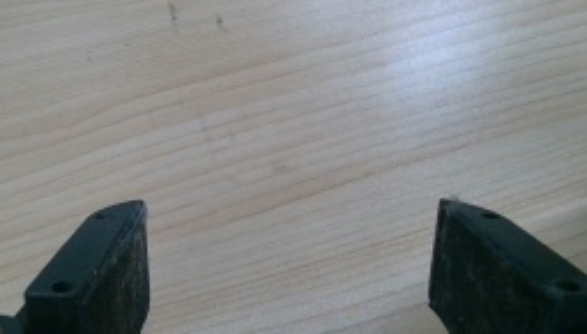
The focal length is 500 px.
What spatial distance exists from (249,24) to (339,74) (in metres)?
0.057

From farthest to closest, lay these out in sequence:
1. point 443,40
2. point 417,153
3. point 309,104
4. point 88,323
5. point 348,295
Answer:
point 443,40, point 309,104, point 417,153, point 348,295, point 88,323

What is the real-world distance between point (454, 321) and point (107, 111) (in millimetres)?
159

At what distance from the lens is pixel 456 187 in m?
0.168

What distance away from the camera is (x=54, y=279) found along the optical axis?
6.9 cm

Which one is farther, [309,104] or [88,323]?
[309,104]

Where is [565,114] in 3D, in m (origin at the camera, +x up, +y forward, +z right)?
(0.018, 0.191, 0.096)

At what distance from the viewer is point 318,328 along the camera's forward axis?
0.135 meters

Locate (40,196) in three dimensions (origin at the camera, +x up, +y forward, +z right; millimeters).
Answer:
(-11, 171, -91)

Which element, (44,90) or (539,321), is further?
(44,90)

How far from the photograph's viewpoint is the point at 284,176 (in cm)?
17.4

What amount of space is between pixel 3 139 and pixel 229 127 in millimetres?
93

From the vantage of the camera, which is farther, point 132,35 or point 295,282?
point 132,35

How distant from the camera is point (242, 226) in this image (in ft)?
0.523

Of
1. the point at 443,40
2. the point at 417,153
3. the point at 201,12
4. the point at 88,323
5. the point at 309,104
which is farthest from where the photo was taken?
the point at 201,12

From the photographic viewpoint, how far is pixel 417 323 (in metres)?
0.136

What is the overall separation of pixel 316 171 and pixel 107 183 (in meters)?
0.075

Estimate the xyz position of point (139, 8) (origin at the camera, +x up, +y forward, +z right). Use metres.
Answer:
(0.082, 0.257, -0.080)

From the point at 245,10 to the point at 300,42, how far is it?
0.040 metres

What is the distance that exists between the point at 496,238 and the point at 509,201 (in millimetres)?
84

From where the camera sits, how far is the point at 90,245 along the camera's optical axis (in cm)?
7.9

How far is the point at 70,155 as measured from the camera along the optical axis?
18.5cm

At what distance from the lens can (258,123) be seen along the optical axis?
19.3 cm
